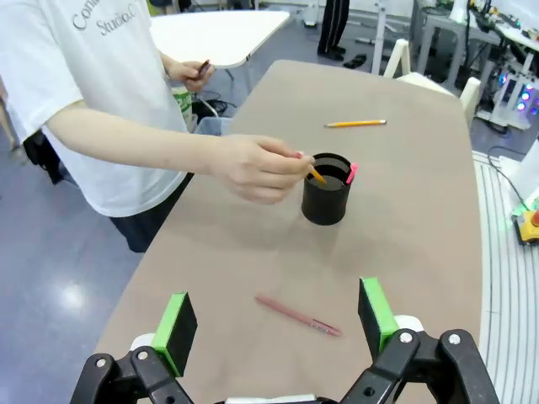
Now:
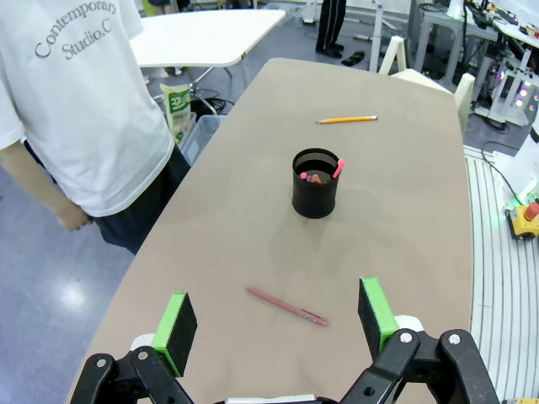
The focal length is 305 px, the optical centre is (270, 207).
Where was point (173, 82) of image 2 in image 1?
[174, 84]
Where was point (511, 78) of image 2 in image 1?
[513, 82]
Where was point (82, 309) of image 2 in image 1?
[82, 312]
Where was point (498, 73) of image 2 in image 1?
[500, 77]
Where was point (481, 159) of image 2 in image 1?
[487, 164]
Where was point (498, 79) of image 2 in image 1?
[501, 83]
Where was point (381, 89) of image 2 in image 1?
[388, 93]
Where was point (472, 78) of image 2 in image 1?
[478, 82]
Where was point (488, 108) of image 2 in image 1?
[490, 111]
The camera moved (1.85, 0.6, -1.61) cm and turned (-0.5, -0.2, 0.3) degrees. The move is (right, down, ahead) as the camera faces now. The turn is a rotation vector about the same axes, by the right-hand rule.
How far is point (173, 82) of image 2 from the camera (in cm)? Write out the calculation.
In image 1: (174, 84)
Lens distortion: too large to triangulate
Depth by eye ≈ 266.9 cm
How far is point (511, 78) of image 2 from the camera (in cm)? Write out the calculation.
In image 1: (513, 82)
Lens distortion: too large to triangulate
Depth by eye ≈ 188.4 cm
